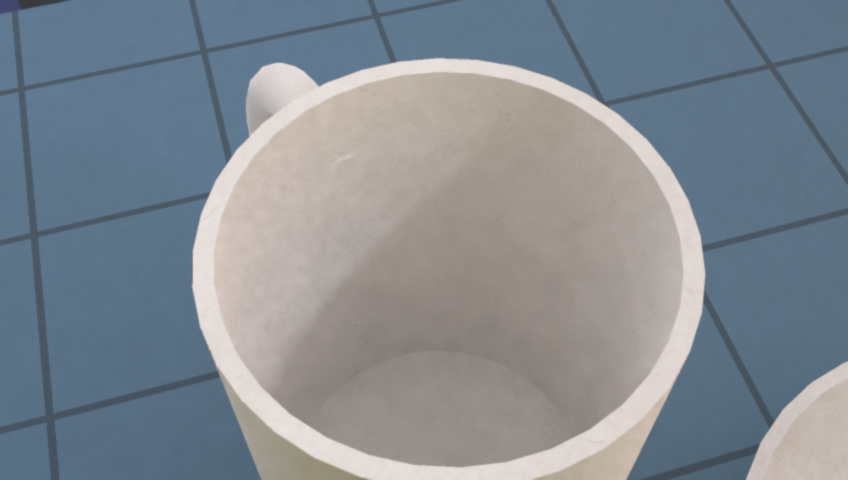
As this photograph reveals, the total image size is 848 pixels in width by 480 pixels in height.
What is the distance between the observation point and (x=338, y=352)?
0.728 ft

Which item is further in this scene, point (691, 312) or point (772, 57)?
point (772, 57)

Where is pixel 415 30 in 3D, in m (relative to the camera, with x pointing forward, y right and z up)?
(0.309, -0.003, 0.067)

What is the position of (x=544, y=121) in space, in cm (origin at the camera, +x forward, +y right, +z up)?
(16.2, 2.0, 2.0)

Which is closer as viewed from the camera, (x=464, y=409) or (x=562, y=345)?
(x=562, y=345)

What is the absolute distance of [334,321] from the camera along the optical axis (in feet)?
0.689

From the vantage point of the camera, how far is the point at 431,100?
0.539 ft

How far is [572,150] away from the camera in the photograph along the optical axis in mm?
163

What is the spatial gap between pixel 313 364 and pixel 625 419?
10.2cm

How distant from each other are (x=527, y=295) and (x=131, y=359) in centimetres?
10.4

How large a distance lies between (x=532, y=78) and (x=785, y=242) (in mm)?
136

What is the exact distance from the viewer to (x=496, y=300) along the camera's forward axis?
0.215 metres

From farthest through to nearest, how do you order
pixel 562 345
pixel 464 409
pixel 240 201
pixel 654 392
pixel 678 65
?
pixel 678 65 → pixel 464 409 → pixel 562 345 → pixel 240 201 → pixel 654 392

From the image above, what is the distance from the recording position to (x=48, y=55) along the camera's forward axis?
0.303 m

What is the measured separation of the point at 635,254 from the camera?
0.531ft

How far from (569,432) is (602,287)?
0.200 feet

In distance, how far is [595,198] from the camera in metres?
0.167

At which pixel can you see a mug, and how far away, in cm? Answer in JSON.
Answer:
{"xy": [444, 277], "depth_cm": 21.2}
